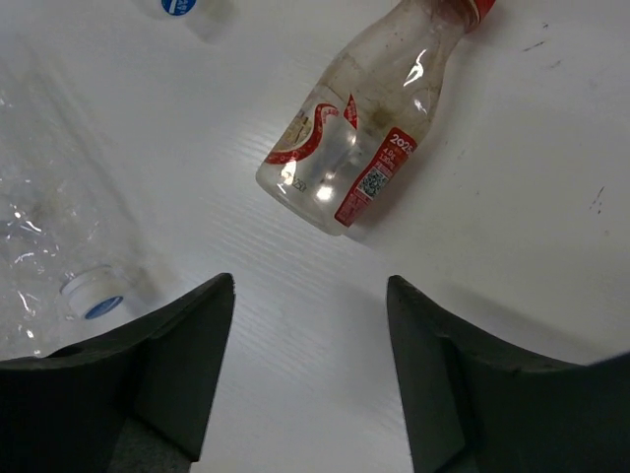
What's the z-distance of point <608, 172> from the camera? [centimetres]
19.0 cm
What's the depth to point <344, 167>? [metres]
0.188 m
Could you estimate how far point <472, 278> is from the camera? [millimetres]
210 mm
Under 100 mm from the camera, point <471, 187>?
no
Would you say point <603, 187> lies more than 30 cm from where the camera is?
no
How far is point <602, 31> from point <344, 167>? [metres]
0.146 m
